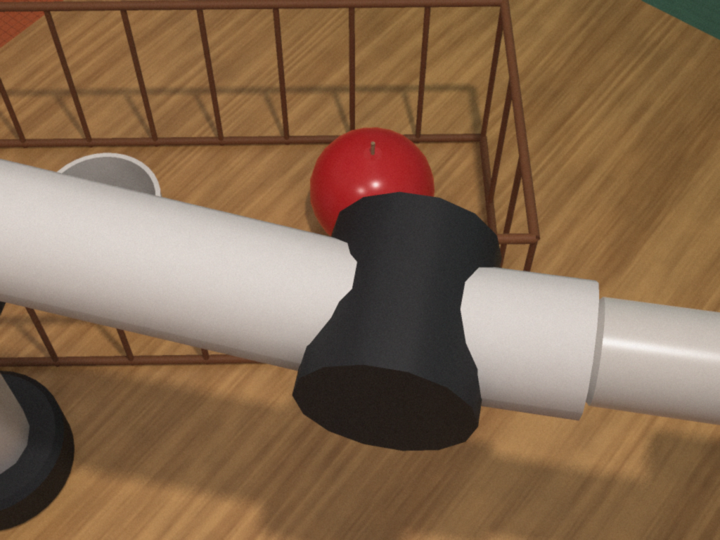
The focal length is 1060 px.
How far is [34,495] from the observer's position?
1.944 feet

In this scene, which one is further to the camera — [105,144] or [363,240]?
[105,144]

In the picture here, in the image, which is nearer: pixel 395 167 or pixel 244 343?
pixel 244 343

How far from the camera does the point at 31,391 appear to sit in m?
0.617

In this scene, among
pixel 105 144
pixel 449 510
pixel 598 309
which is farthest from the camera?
pixel 105 144

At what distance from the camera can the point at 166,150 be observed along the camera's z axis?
758 mm

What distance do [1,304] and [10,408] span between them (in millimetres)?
77

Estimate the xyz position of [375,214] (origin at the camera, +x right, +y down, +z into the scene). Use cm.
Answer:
(0.6, -2.1, 39.4)

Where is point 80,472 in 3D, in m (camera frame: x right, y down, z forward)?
(-0.165, 0.119, 0.627)

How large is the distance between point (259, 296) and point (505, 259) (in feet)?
1.179

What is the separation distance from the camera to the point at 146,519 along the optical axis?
2.008ft

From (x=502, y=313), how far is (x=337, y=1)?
1.095 ft

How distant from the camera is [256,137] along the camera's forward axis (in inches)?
29.78

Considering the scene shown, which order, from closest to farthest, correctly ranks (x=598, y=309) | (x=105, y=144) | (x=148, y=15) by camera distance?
1. (x=598, y=309)
2. (x=105, y=144)
3. (x=148, y=15)

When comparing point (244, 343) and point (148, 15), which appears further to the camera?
point (148, 15)

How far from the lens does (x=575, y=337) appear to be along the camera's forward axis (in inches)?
14.53

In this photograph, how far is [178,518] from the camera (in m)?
0.612

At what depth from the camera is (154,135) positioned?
2.458 ft

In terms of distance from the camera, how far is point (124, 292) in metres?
0.378

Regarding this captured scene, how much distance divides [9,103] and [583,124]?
1.324 ft

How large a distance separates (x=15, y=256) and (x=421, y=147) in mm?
427

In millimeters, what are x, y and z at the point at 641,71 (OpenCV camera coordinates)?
(212, -150, 801)

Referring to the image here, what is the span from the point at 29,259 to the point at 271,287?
3.38 inches
